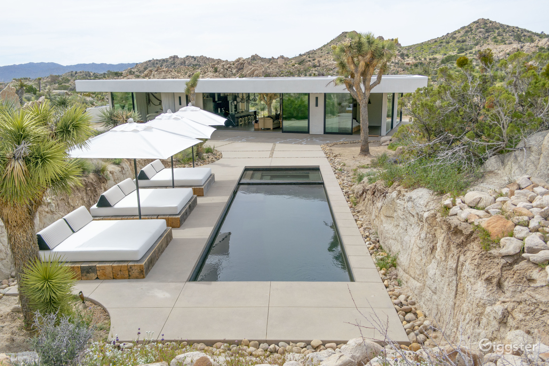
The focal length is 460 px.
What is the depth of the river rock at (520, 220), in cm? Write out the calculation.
Edges: (510, 219), (529, 221)
Actual size: about 25.0 cm
Size in pixels = sqrt((529 - 510)^2 + (221 - 219)^2) = 19 px
Distance from the camera = focal length * actual size / size in pixels = 460 * 25.0 / 19 = 605.3 cm
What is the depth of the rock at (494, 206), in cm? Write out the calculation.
Edges: (485, 208), (502, 205)
Actual size: about 26.3 cm
Size in pixels = sqrt((502 - 485)^2 + (208 - 205)^2) = 17 px
Distance from the camera = focal length * actual size / size in pixels = 460 * 26.3 / 17 = 711.6 cm
